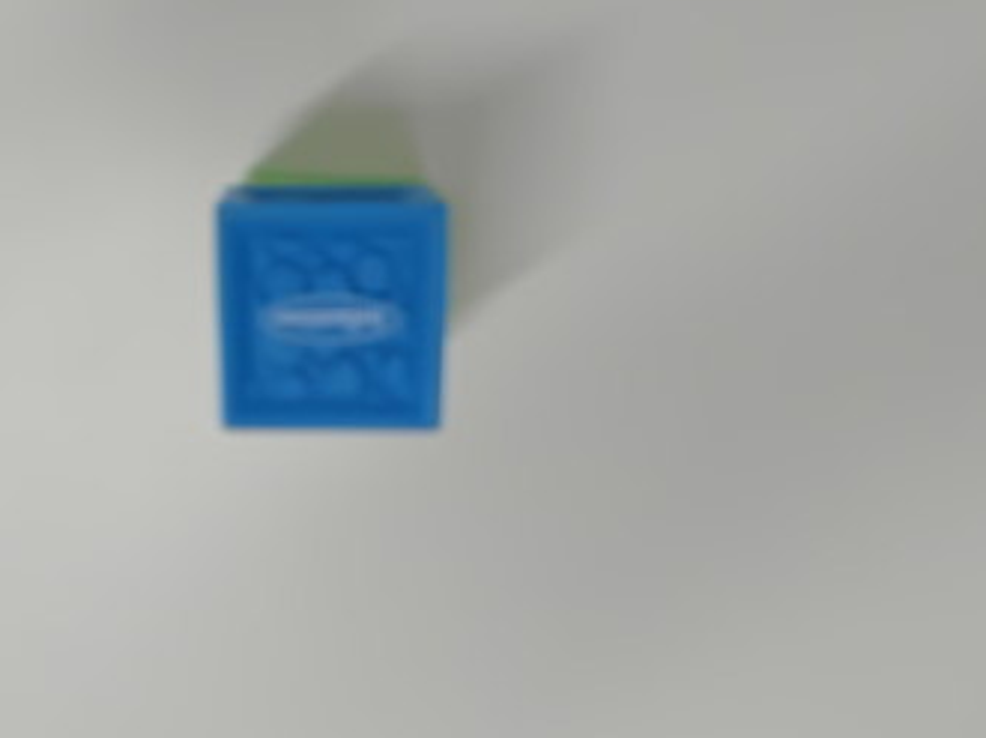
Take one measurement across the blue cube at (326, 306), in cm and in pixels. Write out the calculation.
Real span ≈ 5.3 cm
Edges: (222, 306), (443, 306)
Span in pixels = 443 - 222 = 221 px
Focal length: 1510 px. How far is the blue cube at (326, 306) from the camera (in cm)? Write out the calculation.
Depth = focal length * real span / span in pixels = 1510 * 5.3 / 221 = 36.2 cm
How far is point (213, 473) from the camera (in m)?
0.478
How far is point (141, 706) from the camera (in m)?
0.504
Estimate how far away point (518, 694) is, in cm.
49.9
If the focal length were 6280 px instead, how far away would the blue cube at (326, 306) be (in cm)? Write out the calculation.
Depth = focal length * real span / span in pixels = 6280 * 5.3 / 221 = 150.6 cm
